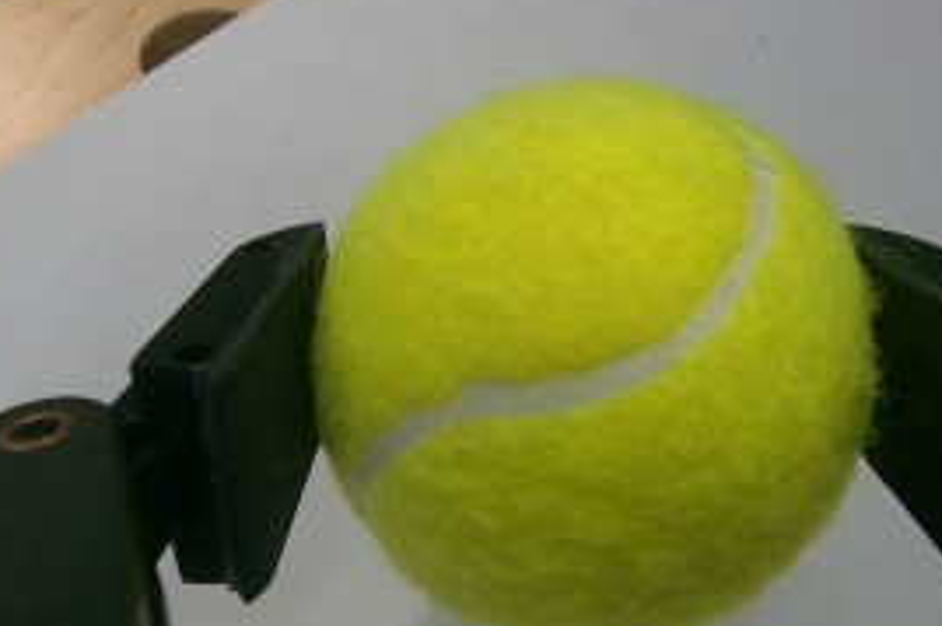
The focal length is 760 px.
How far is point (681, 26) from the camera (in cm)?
29.8
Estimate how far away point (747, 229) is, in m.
0.082
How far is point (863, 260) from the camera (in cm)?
10.1
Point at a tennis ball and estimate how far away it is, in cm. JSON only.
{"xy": [597, 337], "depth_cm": 7.7}
